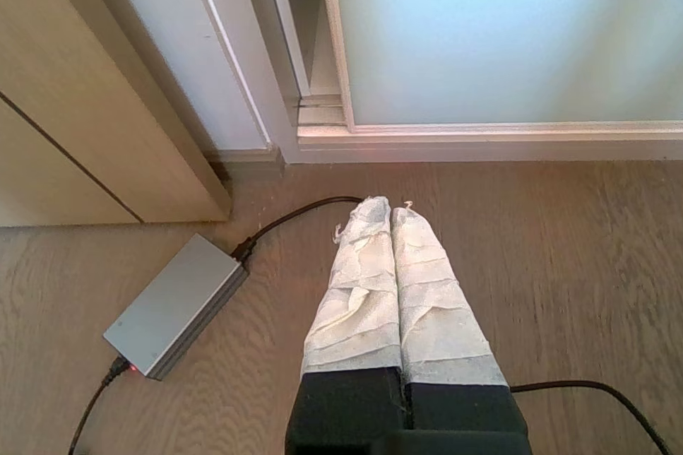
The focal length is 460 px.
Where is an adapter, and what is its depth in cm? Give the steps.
Position in the image: (164, 319)
Endpoints: (128, 360), (224, 253)
Span in the image = √((224 − 128)² + (360 − 253)²) = 144 px
Physical span ≈ 20.4 cm
Distance from the camera = focal length × physical span ÷ span in the image = 460 × 20.4 ÷ 144 = 65.2 cm
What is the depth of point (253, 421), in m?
0.665
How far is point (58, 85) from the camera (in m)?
0.484
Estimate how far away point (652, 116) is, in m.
0.728
